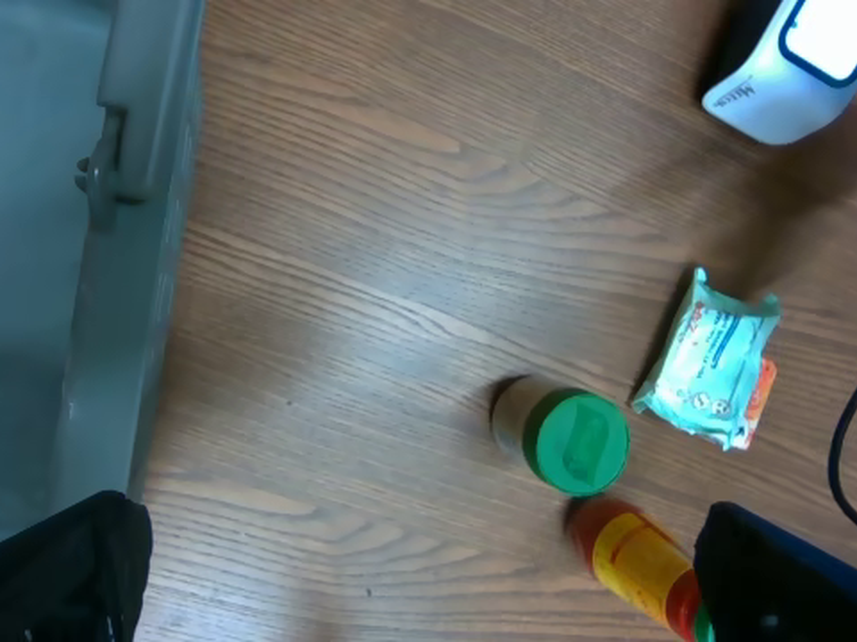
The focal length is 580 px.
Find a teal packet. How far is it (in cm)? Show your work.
Pixel: (698, 386)
Endpoints: (687, 430), (741, 302)
Size in the image = sqrt((741 - 687)**2 + (430 - 302)**2) = 139 px
Actual size ~ 10.8 cm
Depth = focal length * actual size / size in the image = 580 * 10.8 / 139 = 45.1 cm
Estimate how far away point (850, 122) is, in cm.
50.4
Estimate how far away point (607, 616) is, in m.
0.472
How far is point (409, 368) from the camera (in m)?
0.427
